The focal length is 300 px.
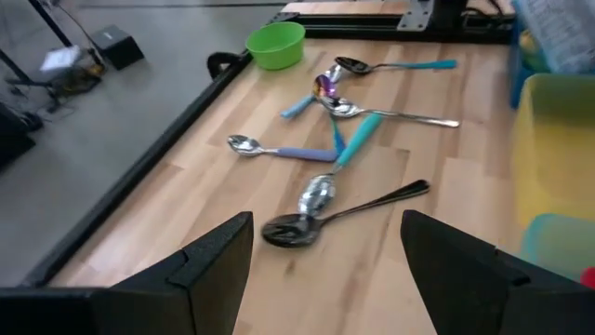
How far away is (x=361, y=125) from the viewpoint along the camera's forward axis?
0.44 m

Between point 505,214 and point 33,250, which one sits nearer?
point 505,214

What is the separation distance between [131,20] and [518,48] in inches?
176.09

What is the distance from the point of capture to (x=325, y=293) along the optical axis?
300 mm

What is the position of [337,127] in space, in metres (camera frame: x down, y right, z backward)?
(-0.066, 0.057, -0.459)

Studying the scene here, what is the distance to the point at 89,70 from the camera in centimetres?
297.0

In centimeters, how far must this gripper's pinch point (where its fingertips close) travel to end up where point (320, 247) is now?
23.4

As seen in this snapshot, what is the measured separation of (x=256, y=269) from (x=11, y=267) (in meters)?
2.02

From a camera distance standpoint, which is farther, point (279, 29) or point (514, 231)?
point (279, 29)

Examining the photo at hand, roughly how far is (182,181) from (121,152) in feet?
6.55

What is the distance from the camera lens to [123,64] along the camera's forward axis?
300.1 cm

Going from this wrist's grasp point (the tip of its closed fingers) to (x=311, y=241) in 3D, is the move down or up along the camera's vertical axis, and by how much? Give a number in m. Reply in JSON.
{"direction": "down", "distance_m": 0.060}

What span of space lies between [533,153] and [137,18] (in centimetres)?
461.1

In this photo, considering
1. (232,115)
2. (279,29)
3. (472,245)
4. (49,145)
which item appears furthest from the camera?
(49,145)

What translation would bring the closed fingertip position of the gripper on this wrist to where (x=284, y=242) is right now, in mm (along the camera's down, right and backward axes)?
(58, -28, -213)

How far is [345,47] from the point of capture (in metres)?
0.61

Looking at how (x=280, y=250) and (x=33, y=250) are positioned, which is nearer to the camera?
(x=280, y=250)

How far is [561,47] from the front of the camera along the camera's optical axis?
1.173 ft

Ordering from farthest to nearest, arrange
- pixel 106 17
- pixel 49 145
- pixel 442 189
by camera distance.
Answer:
pixel 106 17, pixel 49 145, pixel 442 189

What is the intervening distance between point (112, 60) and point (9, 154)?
121.5 cm

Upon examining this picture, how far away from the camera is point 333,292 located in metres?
0.30

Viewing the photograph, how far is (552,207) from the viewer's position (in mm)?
247

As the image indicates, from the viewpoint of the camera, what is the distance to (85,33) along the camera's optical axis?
10.593 feet

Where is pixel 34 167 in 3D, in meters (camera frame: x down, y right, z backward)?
(-0.026, -1.952, -2.188)

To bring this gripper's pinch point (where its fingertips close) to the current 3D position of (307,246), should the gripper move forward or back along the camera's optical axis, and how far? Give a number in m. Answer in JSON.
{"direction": "forward", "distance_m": 0.228}

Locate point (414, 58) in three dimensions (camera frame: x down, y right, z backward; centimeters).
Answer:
(-20.2, 20.5, -53.9)

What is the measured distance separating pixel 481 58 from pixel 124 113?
262.2 cm
